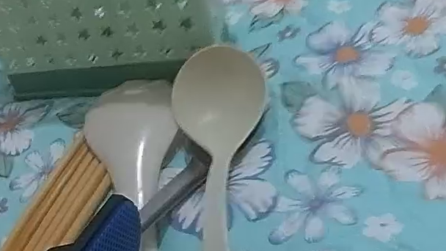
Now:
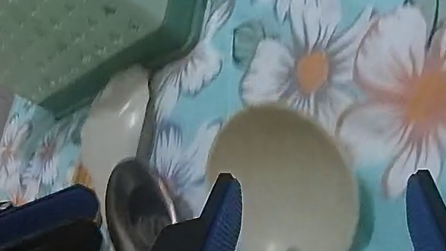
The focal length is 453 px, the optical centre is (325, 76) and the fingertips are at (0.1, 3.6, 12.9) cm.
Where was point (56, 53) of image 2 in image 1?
[93, 35]
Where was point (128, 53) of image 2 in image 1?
[162, 67]
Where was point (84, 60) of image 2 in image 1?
[114, 55]
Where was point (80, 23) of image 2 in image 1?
[146, 21]
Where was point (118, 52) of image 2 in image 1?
[155, 62]
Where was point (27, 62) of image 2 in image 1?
[52, 29]
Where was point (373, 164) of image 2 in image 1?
[411, 181]
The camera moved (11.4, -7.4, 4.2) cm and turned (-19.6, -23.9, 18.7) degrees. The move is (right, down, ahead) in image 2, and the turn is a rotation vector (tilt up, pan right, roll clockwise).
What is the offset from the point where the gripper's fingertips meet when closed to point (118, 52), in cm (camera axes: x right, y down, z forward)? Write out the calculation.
In image 1: (155, 62)
Lens distortion: large, but it has little effect on this depth
With the camera's turn undone = (155, 62) rotated by (19.6, 23.9, -18.7) degrees = (325, -68)
Shift in x = 325 − 118 = 207 px
Pixels from centre = 325 − 325 = 0 px
Depth = (focal length × move right − pixels from centre × move ahead) ÷ shift = (453 × 11.4 − 0 × 4.2) ÷ 207 = (5164.2 − 0) ÷ 207 = 5164.2 ÷ 207 = 24.9 cm
Right of the camera ≈ -12.3 cm
Down from the camera ≈ -1.4 cm
From the fingertips = (right, down, depth) − fingertips = (-12.3, -1.4, 24.9) − (0.1, 3.6, 12.9) = (-12.4, -5.0, 12.0) cm
Between the fingers? no
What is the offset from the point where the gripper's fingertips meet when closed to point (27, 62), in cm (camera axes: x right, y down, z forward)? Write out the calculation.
In image 1: (52, 29)
Lens distortion: too large to triangulate
Depth by eye ≈ 25.3 cm
Right of the camera ≈ -19.8 cm
Down from the camera ≈ -0.9 cm
From the fingertips = (right, down, depth) − fingertips = (-19.8, -0.9, 25.3) − (0.1, 3.6, 12.9) = (-19.9, -4.5, 12.4) cm
Between the fingers? no
